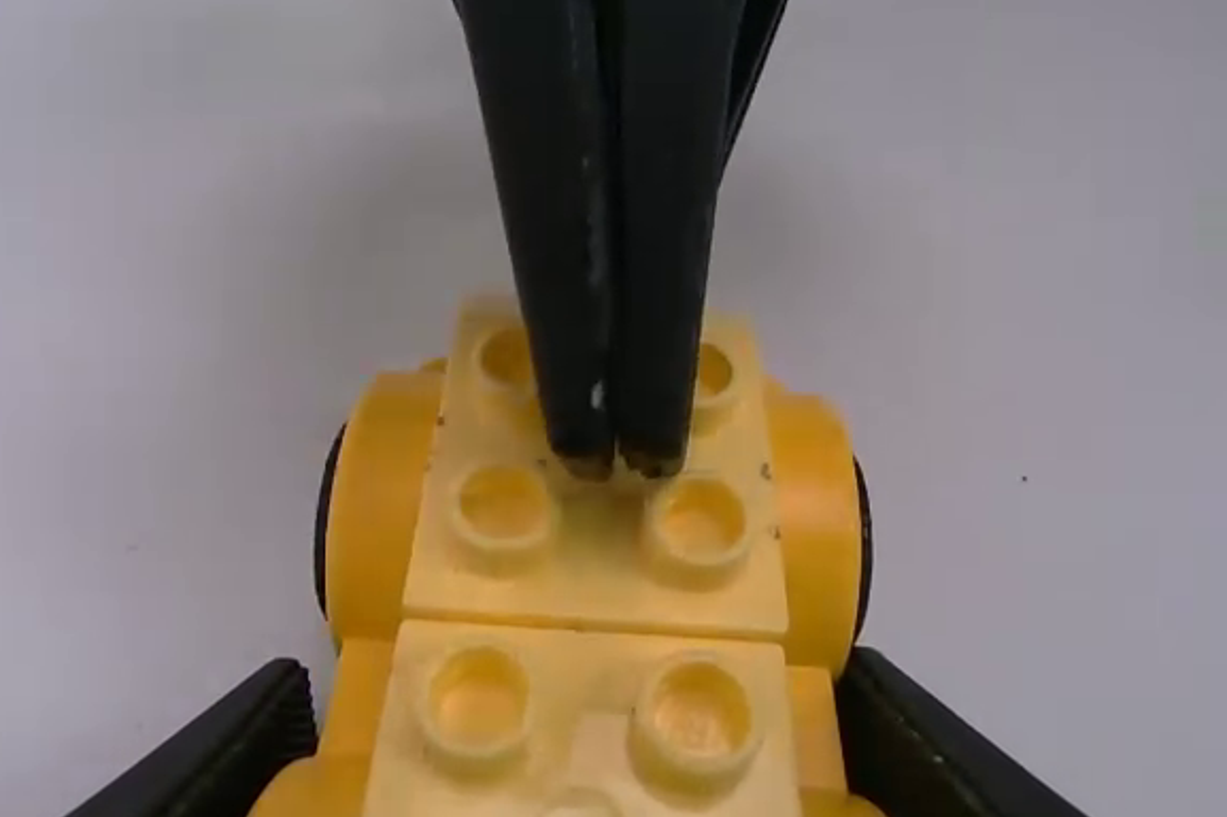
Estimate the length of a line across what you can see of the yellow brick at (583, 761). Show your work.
Real size ≈ 3.1 cm
Edge pixels: (373, 761), (794, 761)
Size in the image = 794 − 373 = 421 px
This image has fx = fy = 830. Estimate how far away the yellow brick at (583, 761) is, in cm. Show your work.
Distance = focal length × real size ÷ size in the image = 830 × 3.1 ÷ 421 = 6.1 cm
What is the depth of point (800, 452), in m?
0.09
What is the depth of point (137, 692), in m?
0.10
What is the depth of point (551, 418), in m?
0.06
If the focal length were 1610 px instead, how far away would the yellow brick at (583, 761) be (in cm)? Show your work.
Distance = focal length × real size ÷ size in the image = 1610 × 3.1 ÷ 421 = 11.9 cm
